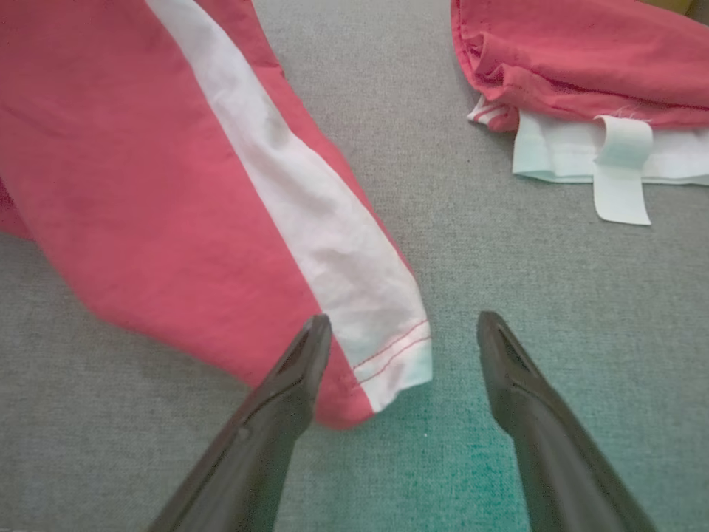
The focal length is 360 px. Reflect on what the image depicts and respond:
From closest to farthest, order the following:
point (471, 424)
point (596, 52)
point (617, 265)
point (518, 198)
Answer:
point (471, 424)
point (617, 265)
point (518, 198)
point (596, 52)

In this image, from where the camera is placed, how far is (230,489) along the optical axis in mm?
60

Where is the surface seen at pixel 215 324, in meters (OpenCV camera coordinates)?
(-0.044, 0.019, 0.120)

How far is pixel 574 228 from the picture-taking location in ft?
0.501

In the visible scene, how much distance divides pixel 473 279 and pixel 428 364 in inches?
1.90

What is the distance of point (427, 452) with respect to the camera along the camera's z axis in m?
0.113

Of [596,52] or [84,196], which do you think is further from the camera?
[596,52]

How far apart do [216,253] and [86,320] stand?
6.2cm

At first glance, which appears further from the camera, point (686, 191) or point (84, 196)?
point (686, 191)

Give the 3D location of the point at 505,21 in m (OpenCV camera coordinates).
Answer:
(0.087, -0.141, 0.209)

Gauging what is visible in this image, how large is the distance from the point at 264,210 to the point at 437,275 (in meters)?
0.069

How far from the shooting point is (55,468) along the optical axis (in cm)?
12.2

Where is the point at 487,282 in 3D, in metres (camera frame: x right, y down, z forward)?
(0.053, 0.007, 0.141)

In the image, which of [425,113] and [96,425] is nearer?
[96,425]

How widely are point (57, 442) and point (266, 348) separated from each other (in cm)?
7.9

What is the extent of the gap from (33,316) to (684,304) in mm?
257

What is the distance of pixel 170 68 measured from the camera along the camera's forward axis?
0.157 m

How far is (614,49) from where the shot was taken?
19.6 cm

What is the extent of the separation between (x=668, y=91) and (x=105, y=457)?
0.950ft

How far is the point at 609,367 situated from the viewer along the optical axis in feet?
0.395

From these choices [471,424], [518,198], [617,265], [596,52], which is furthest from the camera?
[596,52]

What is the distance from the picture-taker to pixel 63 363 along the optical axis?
137 mm

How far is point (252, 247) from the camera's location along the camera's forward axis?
12.8cm
